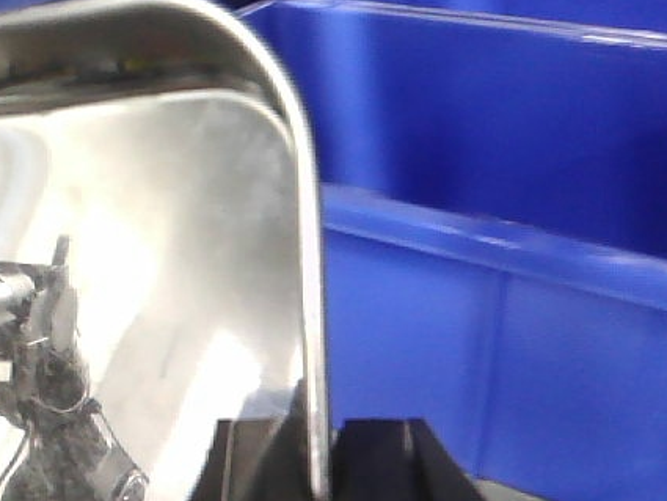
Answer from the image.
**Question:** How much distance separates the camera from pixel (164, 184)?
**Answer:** That's 16.0 cm.

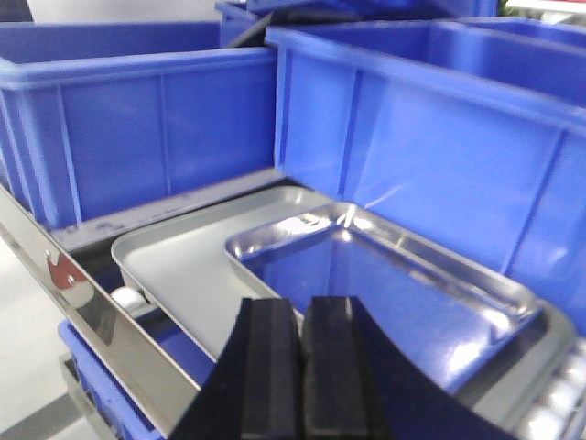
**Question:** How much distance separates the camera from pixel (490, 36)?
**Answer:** That's 70.2 cm.

